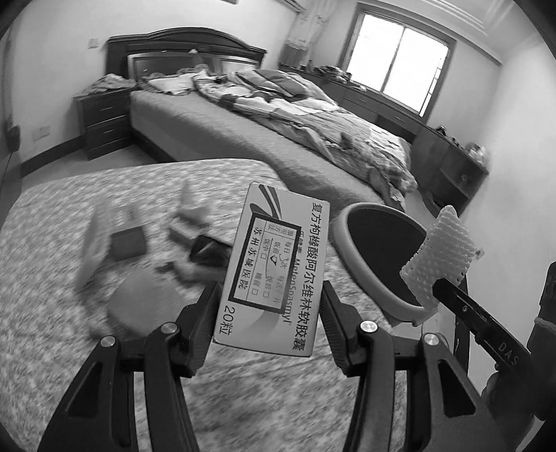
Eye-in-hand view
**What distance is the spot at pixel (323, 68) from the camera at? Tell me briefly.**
2.583 m.

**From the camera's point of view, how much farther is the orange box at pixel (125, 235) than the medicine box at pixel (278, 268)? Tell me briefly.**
0.091 m more distance.

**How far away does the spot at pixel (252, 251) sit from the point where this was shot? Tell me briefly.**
About 0.107 m.

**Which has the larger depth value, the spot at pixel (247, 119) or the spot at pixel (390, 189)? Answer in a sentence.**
The spot at pixel (247, 119) is more distant.

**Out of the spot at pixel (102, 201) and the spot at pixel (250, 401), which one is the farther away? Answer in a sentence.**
The spot at pixel (102, 201) lies farther out.

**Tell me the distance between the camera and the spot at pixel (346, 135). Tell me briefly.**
Maybe 0.810 m.

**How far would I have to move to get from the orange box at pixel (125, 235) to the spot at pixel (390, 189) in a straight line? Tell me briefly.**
0.787 m

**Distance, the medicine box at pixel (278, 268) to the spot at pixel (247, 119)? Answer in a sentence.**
The distance is about 1.133 m.

